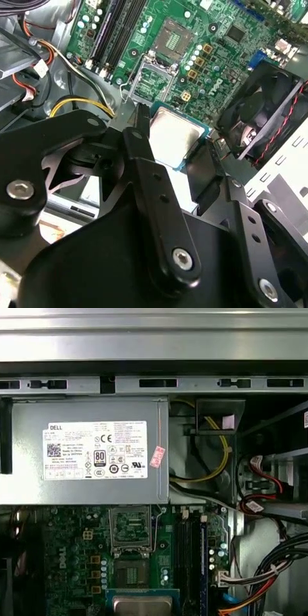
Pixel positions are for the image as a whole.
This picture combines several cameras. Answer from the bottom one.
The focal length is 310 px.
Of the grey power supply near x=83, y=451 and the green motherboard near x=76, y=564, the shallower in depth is the grey power supply.
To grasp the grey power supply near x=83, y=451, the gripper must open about 7.9 cm.
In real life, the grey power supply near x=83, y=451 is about 11.5 cm long.
